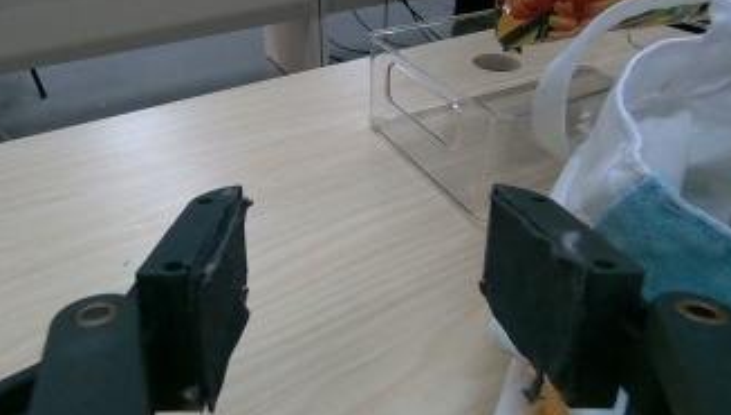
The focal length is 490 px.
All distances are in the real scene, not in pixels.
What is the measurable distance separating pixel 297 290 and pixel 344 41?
2.075 metres

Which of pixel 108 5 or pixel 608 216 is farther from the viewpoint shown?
pixel 108 5

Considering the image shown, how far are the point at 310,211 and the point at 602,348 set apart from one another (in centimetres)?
25.6

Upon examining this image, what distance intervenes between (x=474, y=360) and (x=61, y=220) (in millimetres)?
267

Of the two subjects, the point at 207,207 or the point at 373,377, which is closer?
the point at 207,207

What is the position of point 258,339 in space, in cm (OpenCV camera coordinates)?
(-5.3, 6.6, 24.2)

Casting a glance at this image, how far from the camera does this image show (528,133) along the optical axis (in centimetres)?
27.7

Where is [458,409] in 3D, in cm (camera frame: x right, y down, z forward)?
(4.0, 8.7, 21.8)

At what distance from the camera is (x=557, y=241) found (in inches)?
3.17

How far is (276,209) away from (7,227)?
6.89 inches

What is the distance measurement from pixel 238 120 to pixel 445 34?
0.186m

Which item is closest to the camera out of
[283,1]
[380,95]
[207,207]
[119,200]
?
[207,207]

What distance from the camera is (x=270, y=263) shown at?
28.3 centimetres

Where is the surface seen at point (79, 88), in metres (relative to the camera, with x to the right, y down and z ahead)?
(-1.147, -0.476, 1.850)

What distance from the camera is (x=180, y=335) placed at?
0.070 metres

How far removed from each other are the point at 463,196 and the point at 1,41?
1.416 metres

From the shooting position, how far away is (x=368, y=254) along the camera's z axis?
291 mm

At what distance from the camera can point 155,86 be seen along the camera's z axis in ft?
6.154

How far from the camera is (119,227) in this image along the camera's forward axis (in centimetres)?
30.2

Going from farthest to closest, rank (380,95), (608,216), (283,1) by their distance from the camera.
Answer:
(283,1), (380,95), (608,216)

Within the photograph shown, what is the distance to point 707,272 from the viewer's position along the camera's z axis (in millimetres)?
112

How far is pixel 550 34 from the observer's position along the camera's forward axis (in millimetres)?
349

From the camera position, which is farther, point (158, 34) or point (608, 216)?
point (158, 34)
